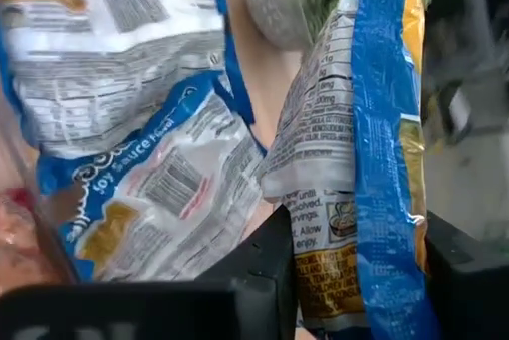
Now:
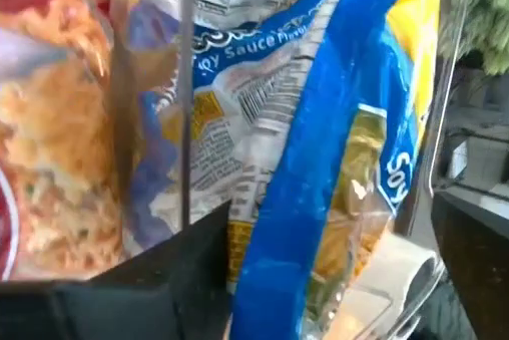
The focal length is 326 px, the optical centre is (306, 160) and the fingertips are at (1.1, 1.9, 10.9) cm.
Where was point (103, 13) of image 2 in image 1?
[19, 203]
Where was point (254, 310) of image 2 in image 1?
out of view
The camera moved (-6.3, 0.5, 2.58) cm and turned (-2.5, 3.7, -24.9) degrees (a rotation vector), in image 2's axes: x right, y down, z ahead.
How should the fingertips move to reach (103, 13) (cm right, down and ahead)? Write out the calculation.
Same point in image 1: (19, 203)
Lens distortion: small
With the camera's turn undone = (19, 203) rotated by (2.5, -3.7, 24.9) degrees = (-9, 54)
Parallax in x = -9 - 103 = -112 px
Pixels from centre = -9 - 306 = -315 px
Depth = (focal length × move right - pixels from centre × move ahead) / parallax = (326 × (-6.3) - (-315) × 2.58) / (-112) = (-2053.8 - (-812.7)) / (-112) = -1241.1 / (-112) = 11.1 cm
Right of the camera = (x - centre x) × depth / focal length = (103 - 306) × 11.1 / 326 = -6.9 cm
Down from the camera = (y - centre y) × depth / focal length = (13 - 160) × 11.1 / 326 = -5.0 cm
From the fingertips = (right, down, depth) - fingertips = (-6.9, -5.0, 11.1) - (1.1, 1.9, 10.9) = (-8.0, -6.9, 0.2) cm
If I closed now, would that point be between the fingertips? no
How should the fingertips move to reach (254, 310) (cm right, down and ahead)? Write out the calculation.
Same point in image 1: out of view, so can't triangulate
Depth by eye ≈ 6.8 cm
Right of the camera = (x - centre x) × depth / focal length = (254 - 306) × 6.8 / 326 = -1.1 cm
Down from the camera = (y - centre y) × depth / focal length = (310 - 160) × 6.8 / 326 = 3.1 cm
From the fingertips = (right, down, depth) - fingertips = (-1.1, 3.1, 6.8) - (1.1, 1.9, 10.9) = (-2.2, 1.2, -4.1) cm
If I closed now, would that point be between the fingertips? maybe
